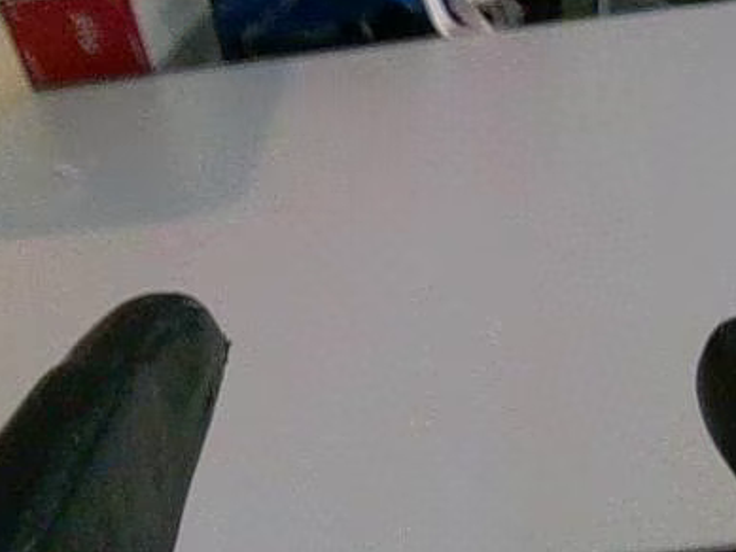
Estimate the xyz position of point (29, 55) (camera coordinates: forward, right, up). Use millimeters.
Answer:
(889, -381, 249)

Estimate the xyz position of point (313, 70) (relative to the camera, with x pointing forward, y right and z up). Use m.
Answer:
(0.787, -0.055, 0.209)

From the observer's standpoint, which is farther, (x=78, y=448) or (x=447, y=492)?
(x=447, y=492)

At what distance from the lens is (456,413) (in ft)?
0.955

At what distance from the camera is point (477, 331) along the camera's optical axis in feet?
1.096

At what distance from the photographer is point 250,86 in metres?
0.773

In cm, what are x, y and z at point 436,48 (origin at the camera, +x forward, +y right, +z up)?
(79.8, 7.2, 23.7)

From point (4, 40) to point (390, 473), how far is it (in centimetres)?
78.9

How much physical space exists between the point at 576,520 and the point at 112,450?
20.1 cm

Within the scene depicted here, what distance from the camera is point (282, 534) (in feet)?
0.829

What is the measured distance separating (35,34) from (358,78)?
39.0 cm

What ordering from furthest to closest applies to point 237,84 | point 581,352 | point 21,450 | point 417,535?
point 237,84
point 581,352
point 417,535
point 21,450

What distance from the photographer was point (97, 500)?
6.6 centimetres

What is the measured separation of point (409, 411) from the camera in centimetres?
29.6

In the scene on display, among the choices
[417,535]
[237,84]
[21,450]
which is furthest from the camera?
[237,84]

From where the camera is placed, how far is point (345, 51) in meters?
0.830

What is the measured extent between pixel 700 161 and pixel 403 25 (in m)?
0.510

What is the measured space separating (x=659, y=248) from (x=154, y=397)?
0.336 metres

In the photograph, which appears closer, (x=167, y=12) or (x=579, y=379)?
(x=579, y=379)

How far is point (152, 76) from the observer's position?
2.781 feet

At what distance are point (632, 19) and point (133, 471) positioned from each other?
2.772 ft

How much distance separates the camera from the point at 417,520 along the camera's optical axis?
0.816ft

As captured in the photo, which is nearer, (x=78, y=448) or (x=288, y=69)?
(x=78, y=448)
